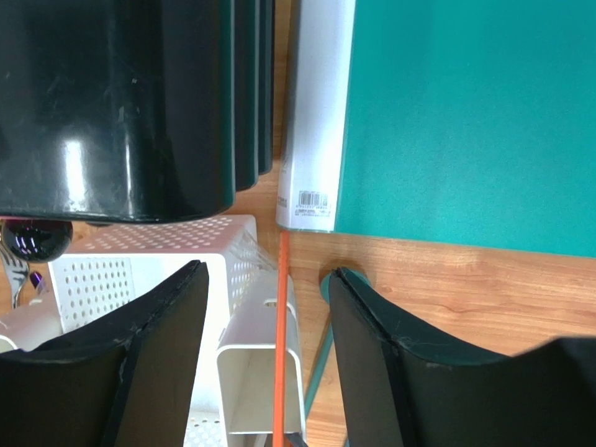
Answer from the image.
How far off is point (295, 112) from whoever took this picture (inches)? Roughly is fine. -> 12 inches
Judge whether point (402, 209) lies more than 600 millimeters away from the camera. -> no
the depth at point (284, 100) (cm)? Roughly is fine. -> 30 centimeters
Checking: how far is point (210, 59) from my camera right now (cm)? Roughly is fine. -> 15 centimeters
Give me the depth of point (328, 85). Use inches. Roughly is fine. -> 11 inches
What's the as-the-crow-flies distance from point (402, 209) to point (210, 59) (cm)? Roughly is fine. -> 20 centimeters
